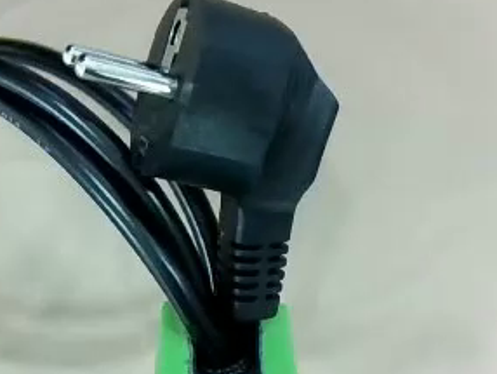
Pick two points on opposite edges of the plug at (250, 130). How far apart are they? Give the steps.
Actual size ≈ 3.5 cm
Endpoints: (174, 180), (323, 84)
Size in the image = √((323 - 174)² + (180 - 84)²) = 177 px
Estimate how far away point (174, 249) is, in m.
0.137
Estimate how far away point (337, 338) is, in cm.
23.1
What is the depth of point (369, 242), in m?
0.212
